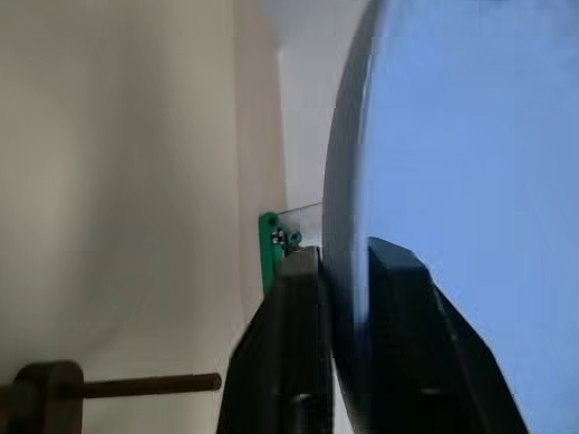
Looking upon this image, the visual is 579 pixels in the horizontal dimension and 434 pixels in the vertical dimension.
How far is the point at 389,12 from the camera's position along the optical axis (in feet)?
0.26

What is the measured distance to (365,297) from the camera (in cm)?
7.2

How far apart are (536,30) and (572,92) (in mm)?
34

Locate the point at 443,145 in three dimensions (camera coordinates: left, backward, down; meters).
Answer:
(-0.045, -0.129, -0.021)

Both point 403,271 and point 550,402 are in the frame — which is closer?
point 403,271

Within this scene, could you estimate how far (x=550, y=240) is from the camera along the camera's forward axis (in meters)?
0.17

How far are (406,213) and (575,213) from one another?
102 millimetres

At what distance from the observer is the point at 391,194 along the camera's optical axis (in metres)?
0.11

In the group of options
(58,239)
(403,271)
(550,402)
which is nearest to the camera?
(403,271)

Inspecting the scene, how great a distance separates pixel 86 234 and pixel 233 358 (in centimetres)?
22.6

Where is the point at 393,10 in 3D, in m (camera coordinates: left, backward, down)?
(-0.019, -0.079, -0.037)

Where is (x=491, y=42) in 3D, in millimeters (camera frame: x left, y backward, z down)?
(-64, -140, -55)

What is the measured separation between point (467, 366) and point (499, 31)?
121mm

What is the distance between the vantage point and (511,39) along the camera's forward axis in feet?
0.48

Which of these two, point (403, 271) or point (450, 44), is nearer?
point (403, 271)

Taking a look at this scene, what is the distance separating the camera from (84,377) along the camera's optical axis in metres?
0.24

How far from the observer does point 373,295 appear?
73 millimetres

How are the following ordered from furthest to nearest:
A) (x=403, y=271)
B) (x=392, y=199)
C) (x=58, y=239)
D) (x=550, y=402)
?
(x=58, y=239) > (x=550, y=402) > (x=392, y=199) > (x=403, y=271)

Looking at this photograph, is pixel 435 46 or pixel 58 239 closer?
pixel 435 46

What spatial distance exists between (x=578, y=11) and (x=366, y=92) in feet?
0.45

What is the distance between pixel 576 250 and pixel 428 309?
143 millimetres

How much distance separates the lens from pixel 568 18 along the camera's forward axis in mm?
160

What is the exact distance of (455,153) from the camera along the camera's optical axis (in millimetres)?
132
